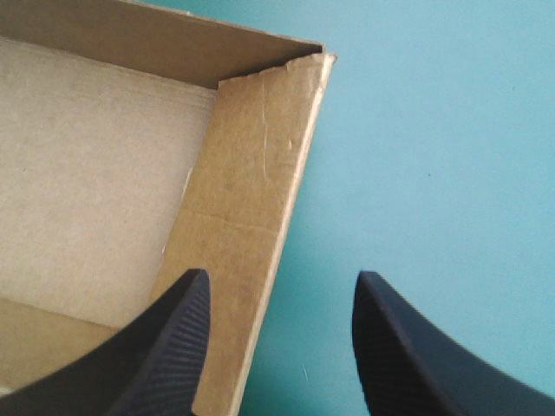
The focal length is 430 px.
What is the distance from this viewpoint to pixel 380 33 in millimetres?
300

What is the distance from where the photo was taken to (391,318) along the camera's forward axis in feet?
0.301

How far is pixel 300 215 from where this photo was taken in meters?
0.290

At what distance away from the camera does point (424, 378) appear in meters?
0.071

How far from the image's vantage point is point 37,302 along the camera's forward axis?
0.278 meters

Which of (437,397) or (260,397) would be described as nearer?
(437,397)

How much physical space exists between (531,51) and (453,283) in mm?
168

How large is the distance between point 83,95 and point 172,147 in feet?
0.234

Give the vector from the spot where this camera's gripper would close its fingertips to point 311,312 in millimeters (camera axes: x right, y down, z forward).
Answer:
(22, 50, 160)

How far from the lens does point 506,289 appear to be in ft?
0.920

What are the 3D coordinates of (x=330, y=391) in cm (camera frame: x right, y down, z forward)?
(3.5, 13.0, 27.5)

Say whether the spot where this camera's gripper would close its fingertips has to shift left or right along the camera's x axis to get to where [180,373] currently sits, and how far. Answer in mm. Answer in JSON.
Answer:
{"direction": "left", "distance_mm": 22}

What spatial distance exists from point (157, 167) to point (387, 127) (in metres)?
0.159

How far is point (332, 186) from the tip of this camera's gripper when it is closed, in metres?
0.176

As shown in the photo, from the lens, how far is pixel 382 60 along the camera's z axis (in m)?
0.298

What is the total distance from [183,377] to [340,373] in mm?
207

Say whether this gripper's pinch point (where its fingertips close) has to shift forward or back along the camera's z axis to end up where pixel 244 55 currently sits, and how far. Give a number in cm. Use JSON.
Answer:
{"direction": "forward", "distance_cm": 10.3}

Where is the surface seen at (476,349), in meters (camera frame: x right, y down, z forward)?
(0.128, 0.104, 0.276)

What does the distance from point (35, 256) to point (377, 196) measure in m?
0.229

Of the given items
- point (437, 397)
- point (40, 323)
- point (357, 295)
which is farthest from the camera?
point (40, 323)

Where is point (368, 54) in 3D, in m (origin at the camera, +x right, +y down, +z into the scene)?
(0.064, -0.093, 0.299)

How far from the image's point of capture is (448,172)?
0.948 ft

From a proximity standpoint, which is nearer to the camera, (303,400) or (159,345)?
(159,345)

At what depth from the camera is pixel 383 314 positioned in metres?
0.094

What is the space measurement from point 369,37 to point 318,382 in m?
0.234

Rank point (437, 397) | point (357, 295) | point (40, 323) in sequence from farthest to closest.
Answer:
point (40, 323)
point (357, 295)
point (437, 397)

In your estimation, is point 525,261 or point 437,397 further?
point 525,261
